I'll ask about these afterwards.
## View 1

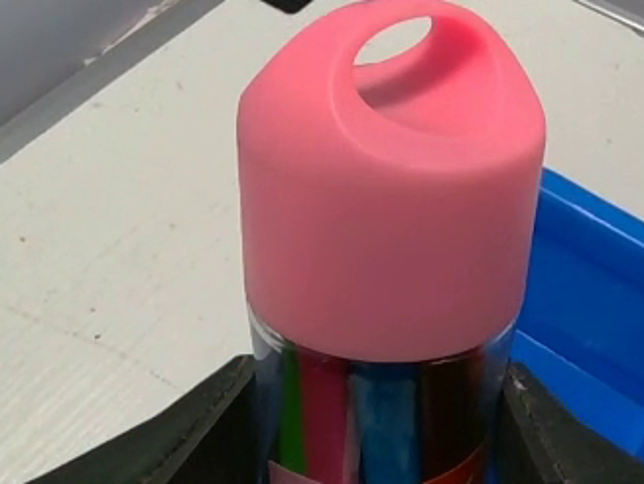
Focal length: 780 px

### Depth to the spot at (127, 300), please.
Roughly 32.4 centimeters from the viewpoint.

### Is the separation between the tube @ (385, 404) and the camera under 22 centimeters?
Yes

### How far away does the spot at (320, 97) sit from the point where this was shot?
Depth: 10.0 centimeters.

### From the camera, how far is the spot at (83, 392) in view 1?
The spot at (83, 392) in view 1 sits about 30.0 centimeters away.

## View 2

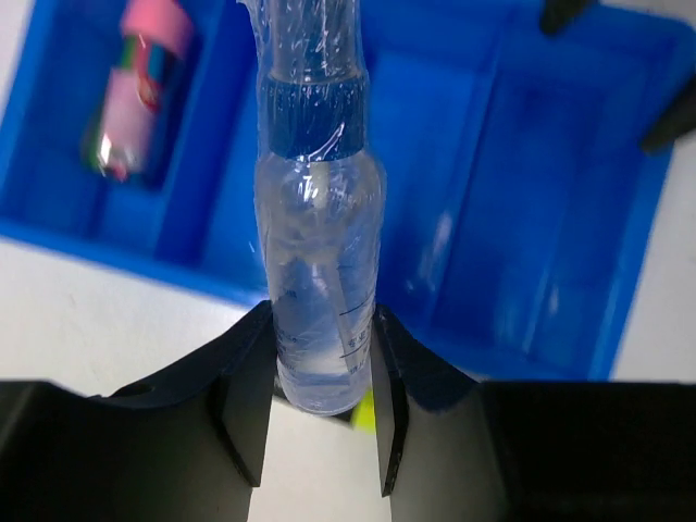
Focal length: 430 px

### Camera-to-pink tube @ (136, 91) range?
The camera is 27.0 centimeters from the pink tube @ (136, 91).

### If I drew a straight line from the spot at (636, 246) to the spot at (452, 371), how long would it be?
Straight line: 18.2 centimeters.

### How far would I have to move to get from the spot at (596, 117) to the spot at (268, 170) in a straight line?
roughly 27.6 centimeters

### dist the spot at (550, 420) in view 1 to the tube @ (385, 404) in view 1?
Around 2.4 centimeters.

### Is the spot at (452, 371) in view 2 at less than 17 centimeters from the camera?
Yes

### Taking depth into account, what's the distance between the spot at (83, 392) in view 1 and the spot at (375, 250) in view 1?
~22.7 centimeters

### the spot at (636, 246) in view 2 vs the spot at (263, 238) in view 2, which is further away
The spot at (636, 246) in view 2 sits farther back.

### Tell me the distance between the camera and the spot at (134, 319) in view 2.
The depth is 31.2 centimeters.

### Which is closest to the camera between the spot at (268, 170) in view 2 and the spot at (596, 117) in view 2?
Closer: the spot at (268, 170) in view 2

